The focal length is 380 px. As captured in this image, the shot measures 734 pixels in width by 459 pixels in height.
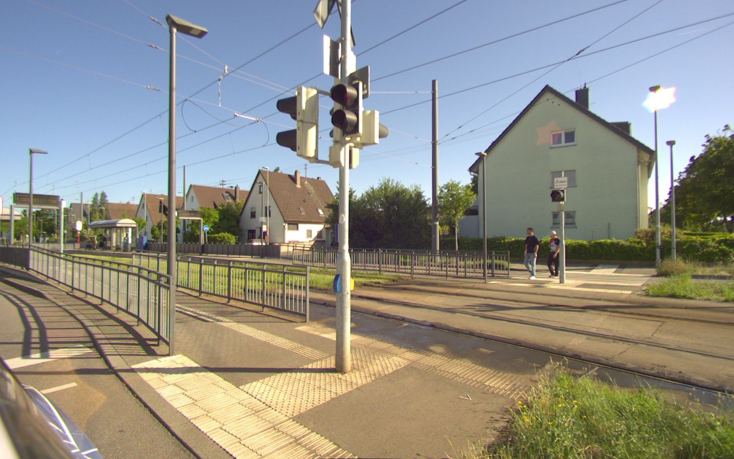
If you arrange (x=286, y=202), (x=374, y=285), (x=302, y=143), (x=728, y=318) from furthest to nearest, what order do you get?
(x=286, y=202), (x=374, y=285), (x=728, y=318), (x=302, y=143)

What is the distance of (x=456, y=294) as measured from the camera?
1000 centimetres

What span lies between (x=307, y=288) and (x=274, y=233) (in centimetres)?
3623

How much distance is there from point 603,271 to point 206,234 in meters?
42.0

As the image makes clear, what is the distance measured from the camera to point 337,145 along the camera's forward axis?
13.6 ft

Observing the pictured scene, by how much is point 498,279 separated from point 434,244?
9553mm

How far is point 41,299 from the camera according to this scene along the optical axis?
9.52 m

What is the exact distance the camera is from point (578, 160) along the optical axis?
25895mm

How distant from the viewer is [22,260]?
14815 mm

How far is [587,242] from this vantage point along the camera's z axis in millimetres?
20886

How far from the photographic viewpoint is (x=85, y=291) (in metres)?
9.48

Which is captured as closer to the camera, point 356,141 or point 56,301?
point 356,141

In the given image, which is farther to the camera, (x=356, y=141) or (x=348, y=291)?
(x=348, y=291)

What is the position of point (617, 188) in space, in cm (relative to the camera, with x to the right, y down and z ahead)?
(1649, -246, 2451)

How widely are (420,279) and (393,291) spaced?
11.0 feet

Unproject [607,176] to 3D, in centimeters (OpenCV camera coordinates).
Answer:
(1606, -328, 2487)

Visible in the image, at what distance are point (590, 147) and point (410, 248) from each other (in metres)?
13.8

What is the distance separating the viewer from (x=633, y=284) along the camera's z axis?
11924mm

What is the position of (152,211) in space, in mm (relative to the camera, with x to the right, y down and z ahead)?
(-38560, -2937, 70373)

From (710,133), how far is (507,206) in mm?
24021

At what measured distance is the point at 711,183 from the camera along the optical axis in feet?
123

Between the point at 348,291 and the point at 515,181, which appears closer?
the point at 348,291

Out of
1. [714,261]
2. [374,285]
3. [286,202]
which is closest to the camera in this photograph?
[374,285]
